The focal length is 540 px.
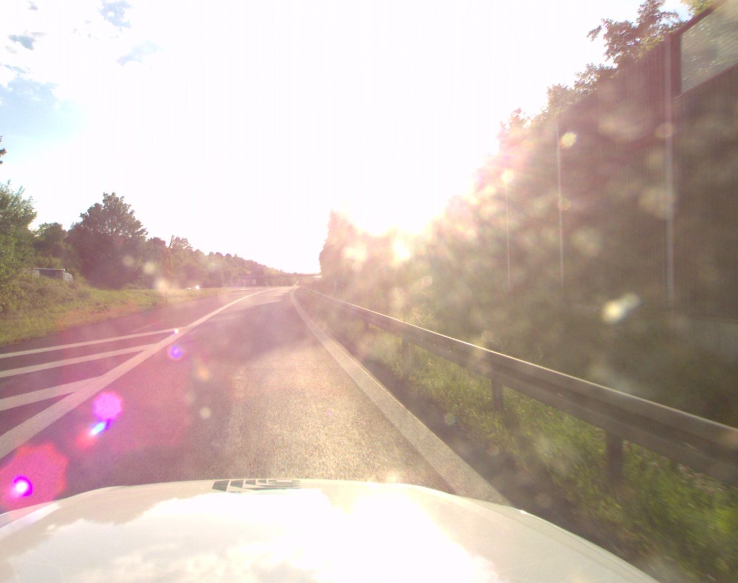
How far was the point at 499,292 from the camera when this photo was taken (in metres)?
16.0

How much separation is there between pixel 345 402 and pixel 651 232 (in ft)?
19.9

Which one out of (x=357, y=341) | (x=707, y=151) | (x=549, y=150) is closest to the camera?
(x=707, y=151)

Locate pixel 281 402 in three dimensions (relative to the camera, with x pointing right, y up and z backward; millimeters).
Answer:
(-1116, -1331, -6460)

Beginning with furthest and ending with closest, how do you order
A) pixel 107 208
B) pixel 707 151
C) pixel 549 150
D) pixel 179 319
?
pixel 107 208 → pixel 179 319 → pixel 549 150 → pixel 707 151

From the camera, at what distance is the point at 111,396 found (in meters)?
6.31

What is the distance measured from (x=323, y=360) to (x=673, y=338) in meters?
5.14

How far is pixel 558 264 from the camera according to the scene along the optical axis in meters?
13.5

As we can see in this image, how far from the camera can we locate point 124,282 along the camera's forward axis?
38.8 m

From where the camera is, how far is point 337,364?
947cm

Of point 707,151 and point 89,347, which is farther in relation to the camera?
point 89,347

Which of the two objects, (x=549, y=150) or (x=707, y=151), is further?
(x=549, y=150)

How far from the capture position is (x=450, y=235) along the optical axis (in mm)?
25819

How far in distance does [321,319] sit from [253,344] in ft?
24.6

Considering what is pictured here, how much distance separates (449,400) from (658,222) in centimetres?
498

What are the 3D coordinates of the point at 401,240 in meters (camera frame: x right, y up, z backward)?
(2.23, 4.45, -49.22)

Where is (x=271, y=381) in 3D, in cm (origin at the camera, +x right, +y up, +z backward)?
(-148, -129, -771)

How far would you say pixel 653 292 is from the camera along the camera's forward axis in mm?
9696

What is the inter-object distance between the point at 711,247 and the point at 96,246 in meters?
37.6

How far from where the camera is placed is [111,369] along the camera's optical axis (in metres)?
8.10

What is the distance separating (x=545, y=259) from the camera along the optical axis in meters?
14.3

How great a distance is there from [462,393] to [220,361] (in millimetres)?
4441

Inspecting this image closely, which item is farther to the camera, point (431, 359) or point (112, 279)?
point (112, 279)
